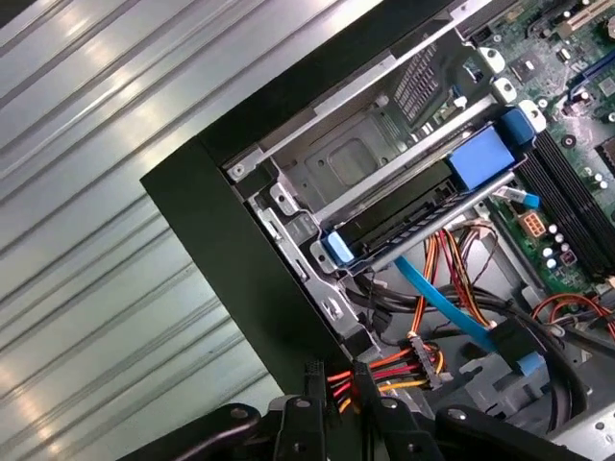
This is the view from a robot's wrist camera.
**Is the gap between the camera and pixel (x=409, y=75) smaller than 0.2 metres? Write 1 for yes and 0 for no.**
0

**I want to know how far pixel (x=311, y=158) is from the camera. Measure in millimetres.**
344 millimetres

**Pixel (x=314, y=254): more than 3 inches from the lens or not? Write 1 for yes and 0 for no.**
1

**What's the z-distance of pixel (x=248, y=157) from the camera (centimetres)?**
18.3 centimetres

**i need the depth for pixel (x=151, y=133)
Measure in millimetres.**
361 millimetres

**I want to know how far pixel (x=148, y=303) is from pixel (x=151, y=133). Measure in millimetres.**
163 millimetres

